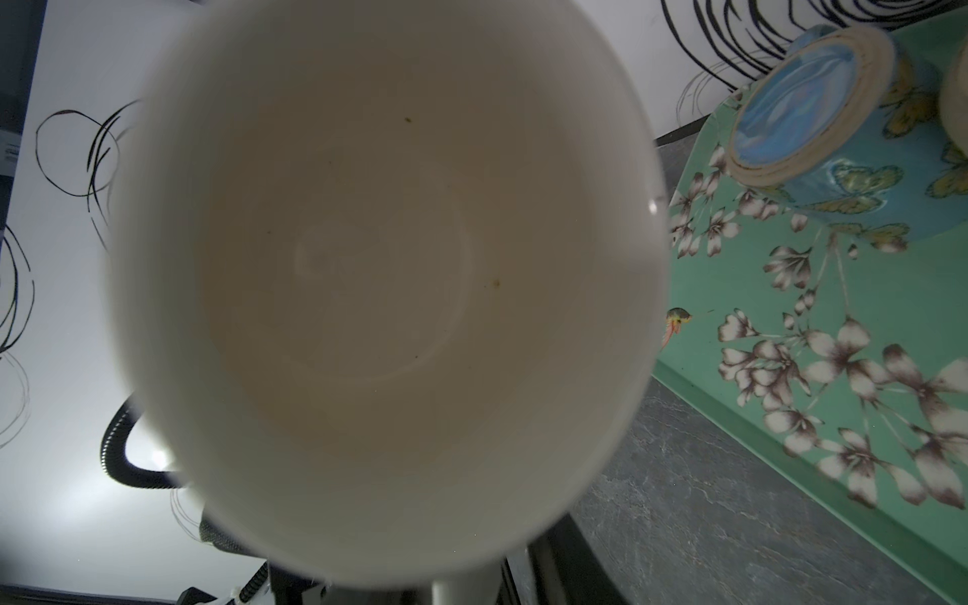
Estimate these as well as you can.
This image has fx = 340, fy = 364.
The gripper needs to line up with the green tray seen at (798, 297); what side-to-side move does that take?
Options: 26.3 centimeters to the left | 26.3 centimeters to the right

26.3 centimeters to the right

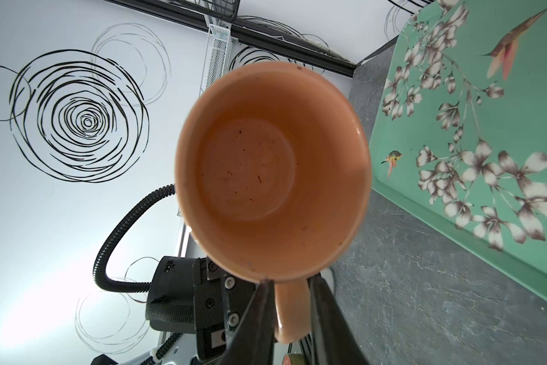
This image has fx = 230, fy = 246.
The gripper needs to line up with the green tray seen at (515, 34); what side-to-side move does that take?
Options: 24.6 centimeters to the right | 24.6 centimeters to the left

24.6 centimeters to the right

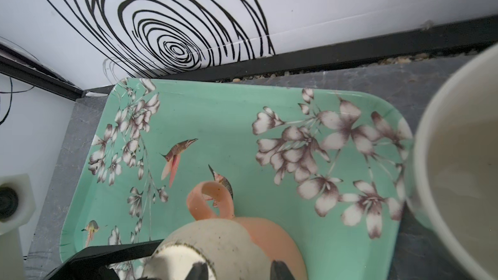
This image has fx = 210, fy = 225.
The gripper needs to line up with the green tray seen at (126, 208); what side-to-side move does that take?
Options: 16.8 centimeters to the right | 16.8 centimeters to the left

16.8 centimeters to the left

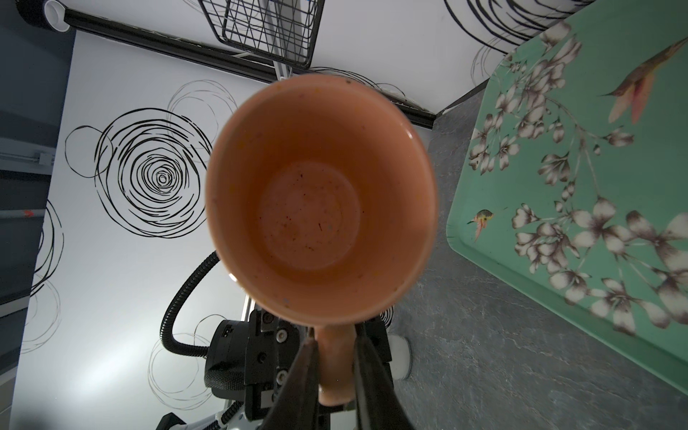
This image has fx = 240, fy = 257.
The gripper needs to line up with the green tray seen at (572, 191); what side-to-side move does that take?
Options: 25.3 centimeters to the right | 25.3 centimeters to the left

25.3 centimeters to the right

